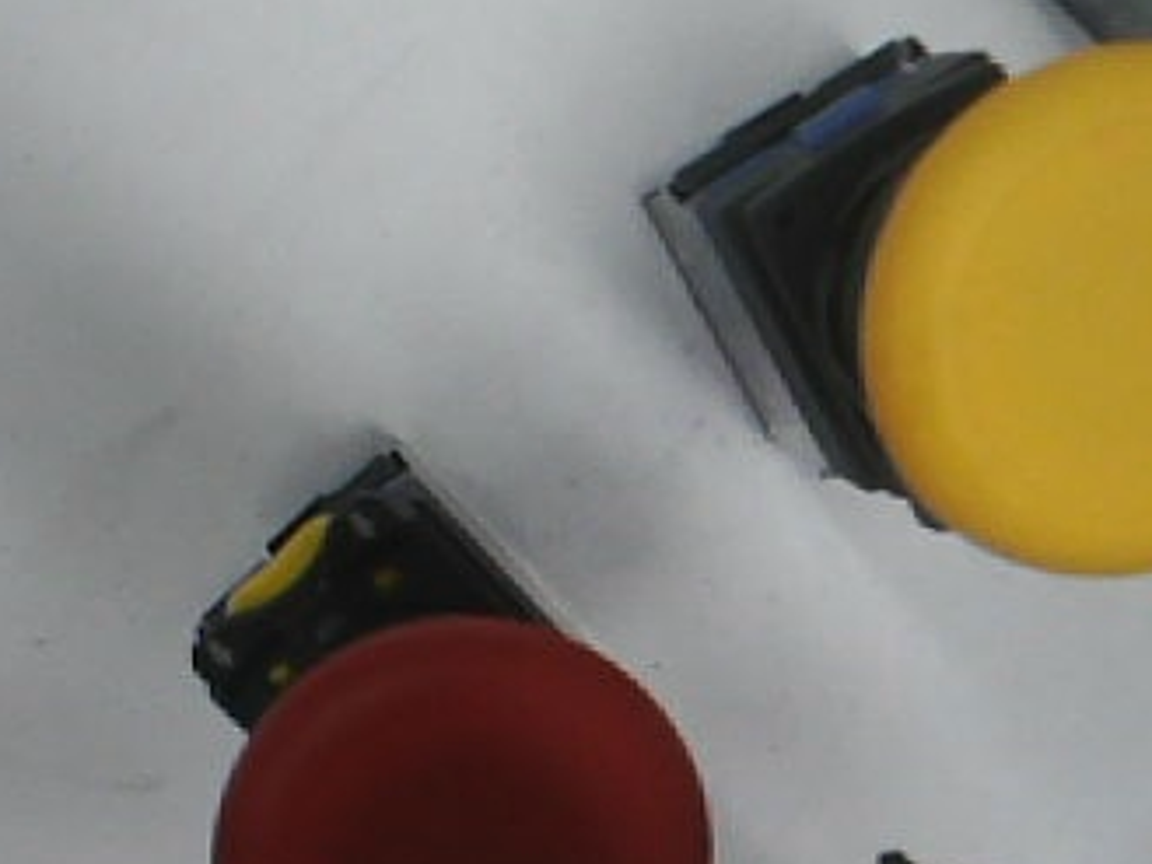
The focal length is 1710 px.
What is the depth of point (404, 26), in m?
0.19
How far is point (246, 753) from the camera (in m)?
0.13
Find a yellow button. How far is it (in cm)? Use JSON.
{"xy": [1125, 281], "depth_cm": 12.4}
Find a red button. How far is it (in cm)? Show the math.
Pixel: (467, 823)
Opposite edges: (215, 860), (709, 860)
Span in the image = 709 - 215 = 494 px
Physical span ~ 3.8 cm
Depth = focal length * physical span / span in the image = 1710 * 3.8 / 494 = 13.2 cm
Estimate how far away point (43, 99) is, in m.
0.19
